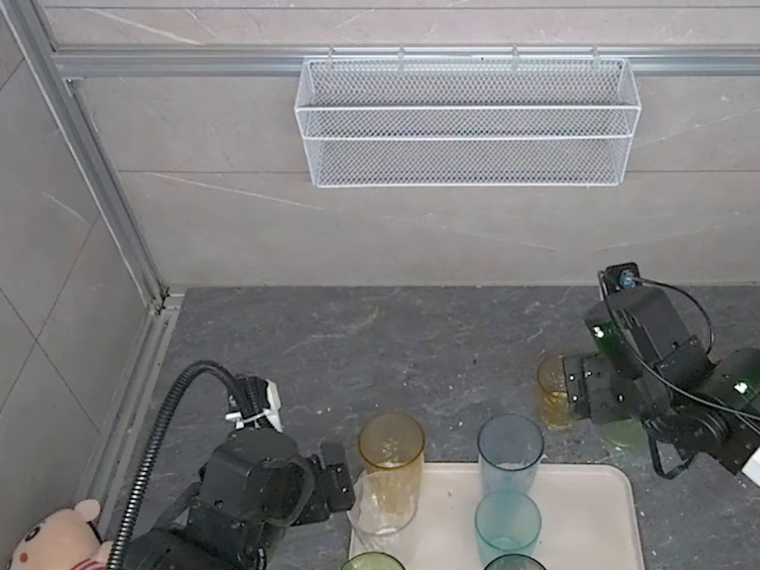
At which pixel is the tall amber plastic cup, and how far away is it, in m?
(391, 468), 0.852 m
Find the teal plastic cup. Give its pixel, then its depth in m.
(499, 530), 0.916 m
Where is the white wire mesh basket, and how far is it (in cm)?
(359, 127), 90.6 cm
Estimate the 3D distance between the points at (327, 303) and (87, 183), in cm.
40.7
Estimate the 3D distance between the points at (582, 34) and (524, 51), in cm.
7.9
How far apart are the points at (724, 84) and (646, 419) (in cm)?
64.4
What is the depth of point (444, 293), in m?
1.233
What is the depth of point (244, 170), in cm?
109.5
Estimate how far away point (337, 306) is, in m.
1.222
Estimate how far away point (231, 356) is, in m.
1.144
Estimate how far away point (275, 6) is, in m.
0.894
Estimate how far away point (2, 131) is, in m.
0.867
